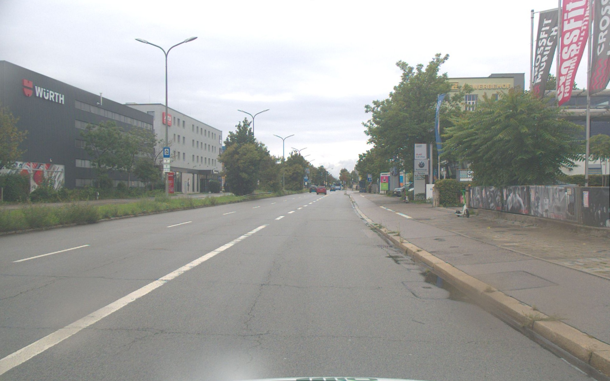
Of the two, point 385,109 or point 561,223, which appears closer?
point 561,223

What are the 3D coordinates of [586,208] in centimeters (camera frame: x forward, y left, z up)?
(1375, -741, -53)

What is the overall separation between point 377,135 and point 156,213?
73.8 ft

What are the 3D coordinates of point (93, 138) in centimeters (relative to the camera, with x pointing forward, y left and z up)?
(5752, 2424, 526)

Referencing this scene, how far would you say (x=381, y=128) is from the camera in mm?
42898

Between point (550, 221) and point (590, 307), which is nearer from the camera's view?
point (590, 307)

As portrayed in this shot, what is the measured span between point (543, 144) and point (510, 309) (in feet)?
39.9

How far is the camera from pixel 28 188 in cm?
4406

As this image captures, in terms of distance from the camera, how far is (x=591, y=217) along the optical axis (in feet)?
44.7

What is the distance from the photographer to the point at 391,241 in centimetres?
1624

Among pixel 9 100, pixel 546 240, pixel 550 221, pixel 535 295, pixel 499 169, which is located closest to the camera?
pixel 535 295

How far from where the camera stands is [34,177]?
51.9 meters

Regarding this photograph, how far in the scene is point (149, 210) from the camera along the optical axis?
26.8 metres

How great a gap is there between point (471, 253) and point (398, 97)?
32743mm

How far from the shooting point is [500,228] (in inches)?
695

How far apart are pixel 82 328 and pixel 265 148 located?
5035 centimetres

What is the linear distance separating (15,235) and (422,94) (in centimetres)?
3259

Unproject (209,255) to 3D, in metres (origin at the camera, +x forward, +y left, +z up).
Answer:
(12.72, 2.49, -1.60)

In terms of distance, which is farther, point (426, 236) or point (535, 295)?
point (426, 236)

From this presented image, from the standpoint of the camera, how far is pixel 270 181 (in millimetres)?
74312

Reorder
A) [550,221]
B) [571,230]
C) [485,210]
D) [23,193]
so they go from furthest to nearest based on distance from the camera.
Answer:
[23,193], [485,210], [550,221], [571,230]

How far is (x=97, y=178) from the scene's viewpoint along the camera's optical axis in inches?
2371

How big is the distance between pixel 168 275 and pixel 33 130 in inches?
1959
